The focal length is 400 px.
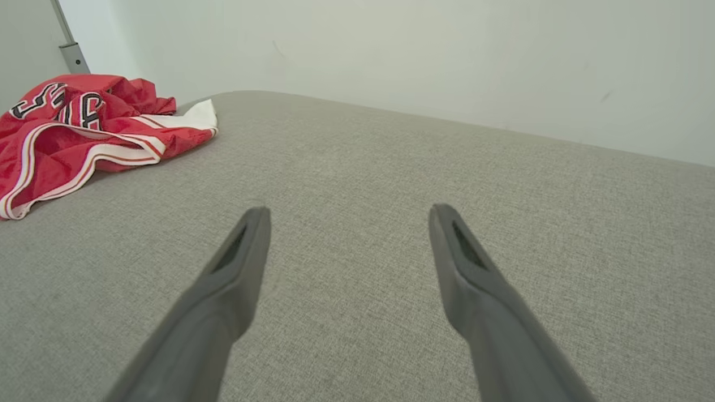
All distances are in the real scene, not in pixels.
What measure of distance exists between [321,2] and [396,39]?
15.8 centimetres

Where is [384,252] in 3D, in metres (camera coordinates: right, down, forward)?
(0.018, 0.035, 0.261)

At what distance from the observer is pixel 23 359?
24.0cm

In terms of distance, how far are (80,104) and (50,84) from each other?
5.6 cm

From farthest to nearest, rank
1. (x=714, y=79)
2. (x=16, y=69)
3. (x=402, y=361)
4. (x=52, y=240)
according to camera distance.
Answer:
(x=16, y=69) > (x=714, y=79) > (x=52, y=240) > (x=402, y=361)

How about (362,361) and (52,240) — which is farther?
(52,240)

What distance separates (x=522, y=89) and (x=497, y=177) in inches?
12.02

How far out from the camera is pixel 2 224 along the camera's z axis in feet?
1.190

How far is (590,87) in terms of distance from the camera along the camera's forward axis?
51.5 centimetres

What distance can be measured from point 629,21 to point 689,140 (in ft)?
0.555

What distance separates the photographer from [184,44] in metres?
0.944

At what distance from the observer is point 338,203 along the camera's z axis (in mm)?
310

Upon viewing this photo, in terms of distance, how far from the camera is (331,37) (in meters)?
0.709

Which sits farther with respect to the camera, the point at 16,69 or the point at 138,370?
the point at 16,69

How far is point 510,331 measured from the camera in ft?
0.233

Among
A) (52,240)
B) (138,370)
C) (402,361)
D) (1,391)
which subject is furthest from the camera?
(52,240)

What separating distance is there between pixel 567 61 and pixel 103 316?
0.583 meters

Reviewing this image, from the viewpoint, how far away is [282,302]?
0.781ft

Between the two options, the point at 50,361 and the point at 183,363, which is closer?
the point at 183,363

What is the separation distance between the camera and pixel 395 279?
0.242m

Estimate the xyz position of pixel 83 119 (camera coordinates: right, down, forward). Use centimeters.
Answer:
(-28.9, -8.6, 41.2)

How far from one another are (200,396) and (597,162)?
1.228ft

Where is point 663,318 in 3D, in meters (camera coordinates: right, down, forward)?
(0.163, 0.063, 0.200)
